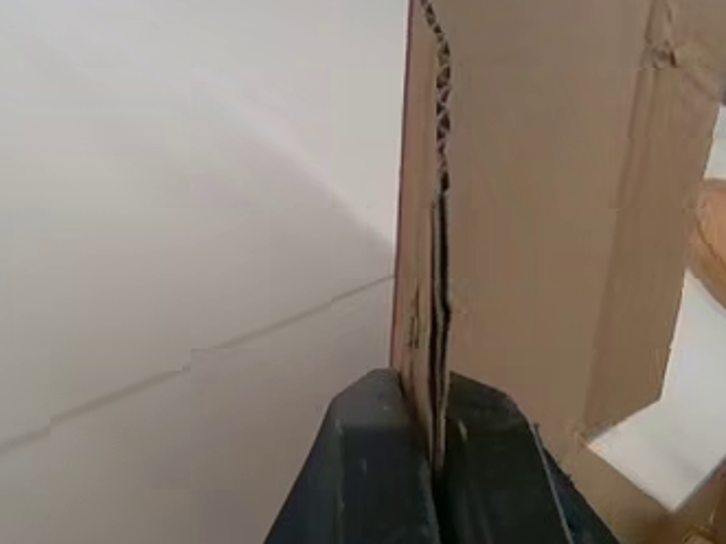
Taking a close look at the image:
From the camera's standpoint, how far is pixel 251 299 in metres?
0.325

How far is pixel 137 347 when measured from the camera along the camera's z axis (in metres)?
0.283

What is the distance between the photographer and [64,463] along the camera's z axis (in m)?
0.238

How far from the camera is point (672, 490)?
0.335 metres

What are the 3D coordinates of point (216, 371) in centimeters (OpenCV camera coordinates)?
(-4.9, 3.4, 28.9)

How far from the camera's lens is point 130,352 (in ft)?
0.920

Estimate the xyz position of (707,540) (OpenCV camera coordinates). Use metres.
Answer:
(0.123, 0.096, 0.307)

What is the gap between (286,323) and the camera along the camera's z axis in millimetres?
321

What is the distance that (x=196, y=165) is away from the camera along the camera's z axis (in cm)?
37.8

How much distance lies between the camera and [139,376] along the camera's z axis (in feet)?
0.898

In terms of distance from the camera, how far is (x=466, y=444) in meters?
0.074
